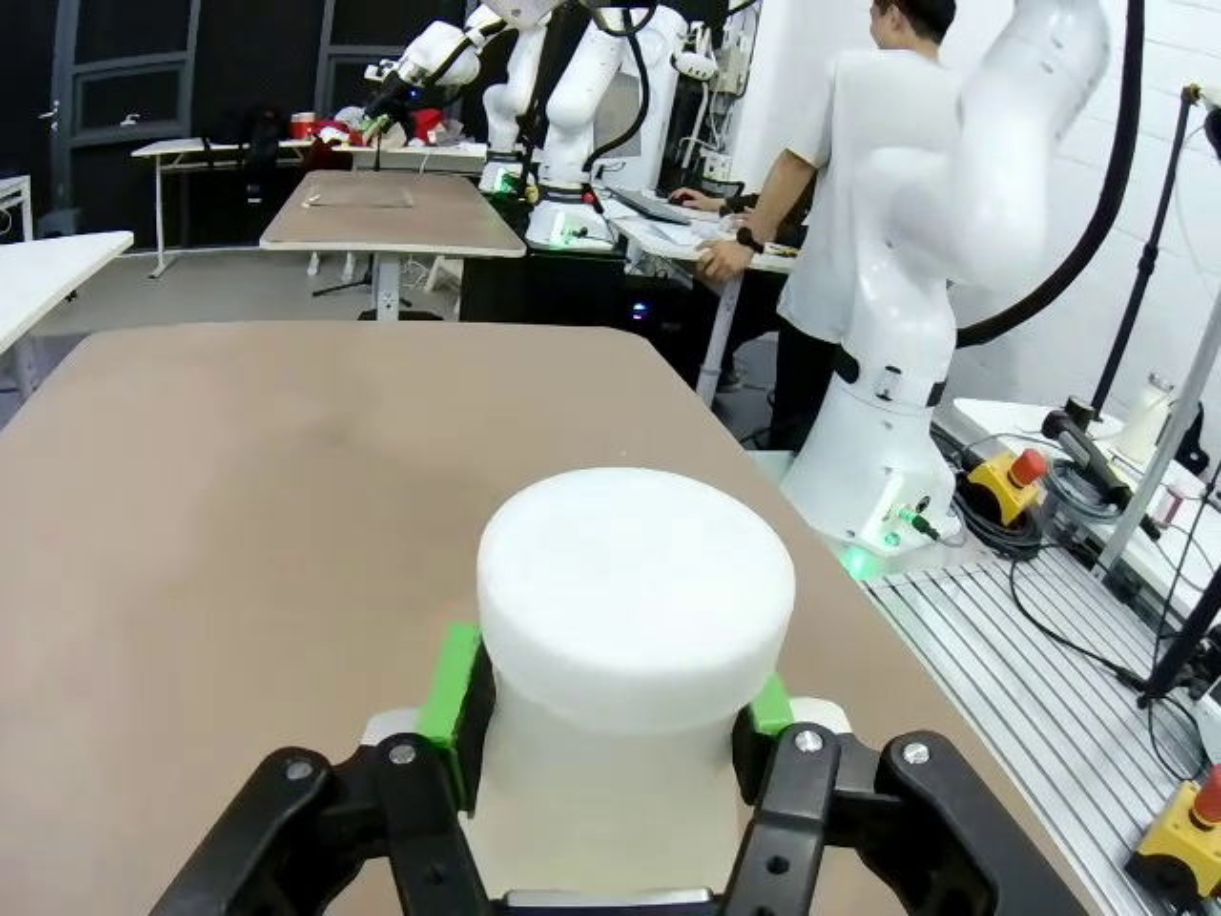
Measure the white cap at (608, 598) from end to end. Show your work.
Actual span ≈ 4.9 cm
Edges: (477, 588), (789, 614)
Span in the image = sqrt((789 - 477)^2 + (614 - 588)^2) = 313 px
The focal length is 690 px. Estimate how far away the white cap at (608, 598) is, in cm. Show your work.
Distance = focal length * actual span / span in the image = 690 * 4.9 / 313 = 10.8 cm
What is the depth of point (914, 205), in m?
0.524
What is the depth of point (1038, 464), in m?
0.721
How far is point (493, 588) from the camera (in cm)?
10.6
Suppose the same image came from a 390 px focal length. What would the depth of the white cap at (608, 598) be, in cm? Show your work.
Distance = focal length * actual span / span in the image = 390 * 4.9 / 313 = 6.1 cm
